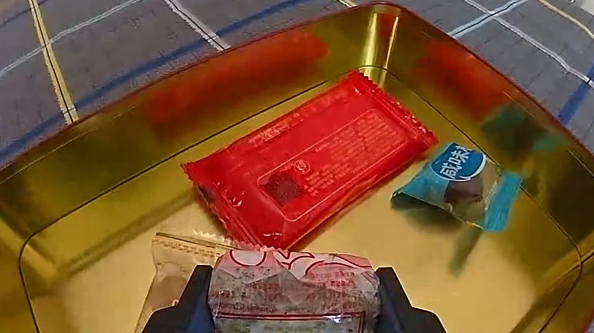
Q: Any idea how wide the red flat packet is? Tell me briefly.
A: The red flat packet: about 5.5 cm.
Q: closer one? the blue-wrapped sweet / the white-and-red wrapped snack block
Tell me briefly.
A: Should be the white-and-red wrapped snack block.
Q: What's the z-distance of the red flat packet from the camera? Tell me briefly.
A: Maybe 17.6 cm.
